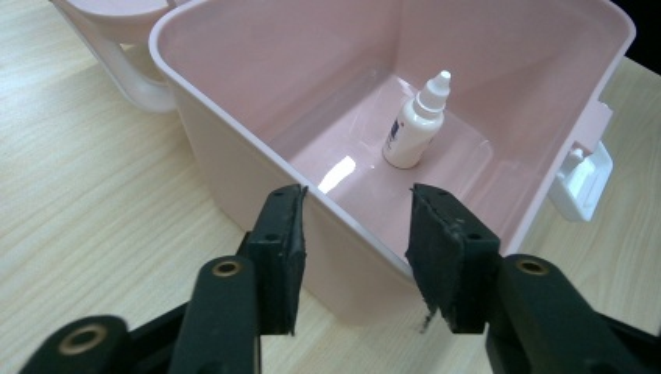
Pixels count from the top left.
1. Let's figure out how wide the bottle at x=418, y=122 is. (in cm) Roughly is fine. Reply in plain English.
The bottle at x=418, y=122 has a width of 3cm.
